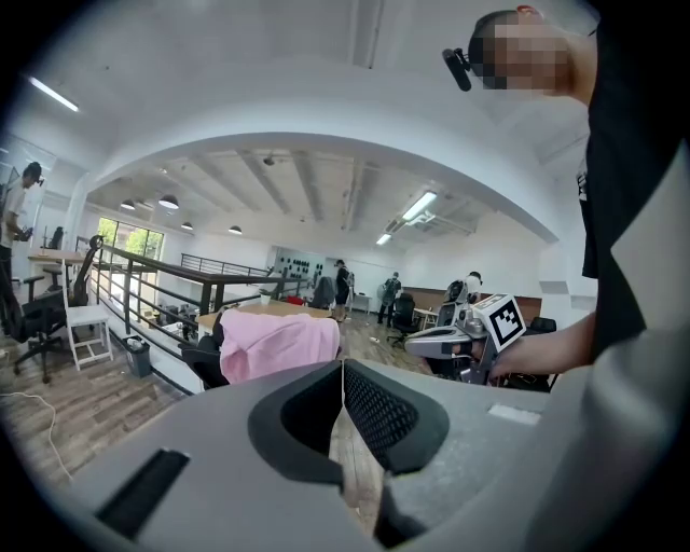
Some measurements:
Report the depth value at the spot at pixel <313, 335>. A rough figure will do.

0.3 m

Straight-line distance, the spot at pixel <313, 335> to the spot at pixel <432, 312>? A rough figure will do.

4.6 m

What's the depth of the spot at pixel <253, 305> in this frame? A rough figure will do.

1.5 m

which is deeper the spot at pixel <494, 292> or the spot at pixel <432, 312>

the spot at pixel <432, 312>

